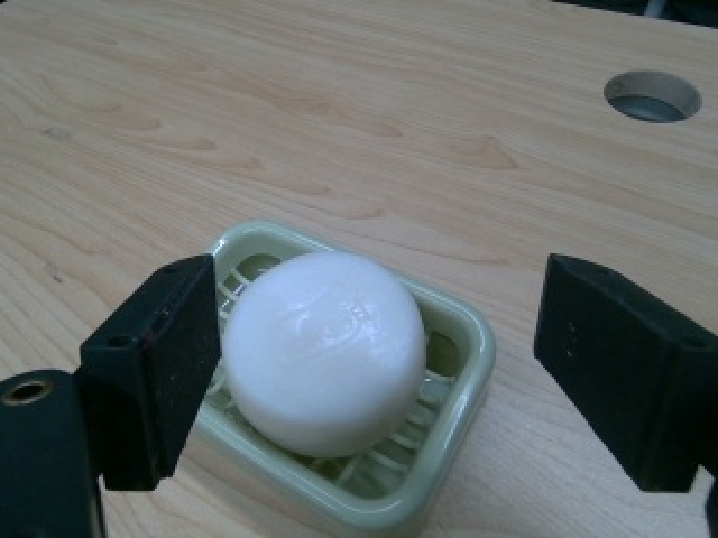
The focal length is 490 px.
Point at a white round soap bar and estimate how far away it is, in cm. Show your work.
Pixel: (324, 337)
Edge pixels: (323, 254), (323, 456)
Size in the image = 456 − 254 = 202 px
Real size ≈ 6.5 cm
Distance = focal length × real size / size in the image = 490 × 6.5 / 202 = 15.8 cm
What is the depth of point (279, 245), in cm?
20.8
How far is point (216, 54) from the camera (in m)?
0.361
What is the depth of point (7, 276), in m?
0.255
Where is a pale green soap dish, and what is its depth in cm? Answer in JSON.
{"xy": [369, 489], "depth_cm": 14.9}
